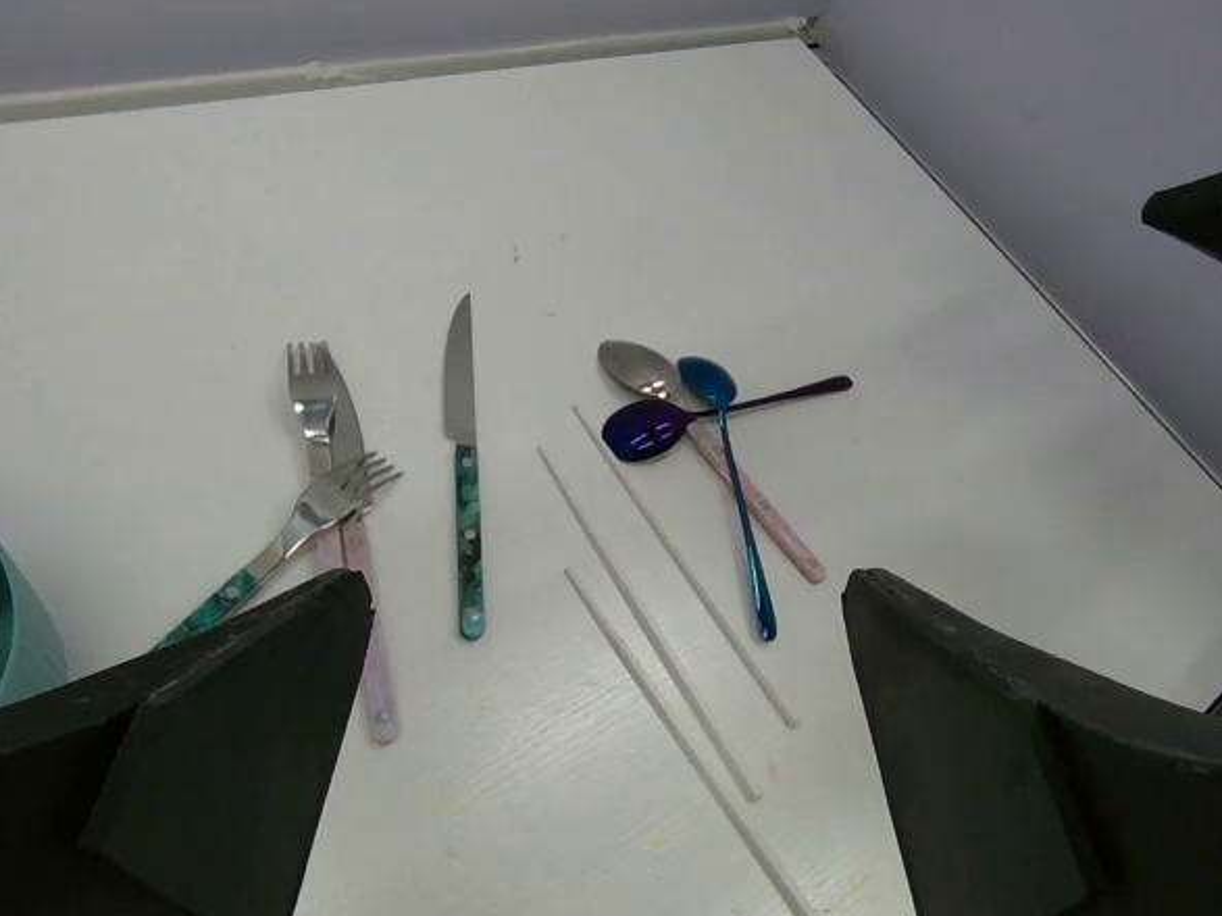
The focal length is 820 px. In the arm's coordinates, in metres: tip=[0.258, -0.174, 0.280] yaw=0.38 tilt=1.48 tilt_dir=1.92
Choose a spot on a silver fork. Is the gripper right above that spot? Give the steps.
Silver fork: pixel (336, 494)
Where the gripper would land: (454, 849)
Offset right in the picture ≈ -0.081 m
Offset up in the picture ≈ 0.167 m
Picture right, in the arm's axes = (cos(yaw), sin(yaw)) = (cos(0.38), sin(0.38)) = (0.929, 0.371)
Picture up, in the arm's axes = (-sin(yaw), cos(yaw)) = (-0.371, 0.929)
Move = offset right × picture right + offset up × picture up = -0.081 × (0.929, 0.371) + 0.167 × (-0.371, 0.929) = (-0.137, 0.125) m
Target = tip + move = (0.258, -0.174) + (-0.137, 0.125) = (0.121, -0.049) m
Length of the move = √((-0.137)² + 0.125²) = 0.185 m
Lined up (within 0.02 m)? 0.185 ≥ 0.02, so no
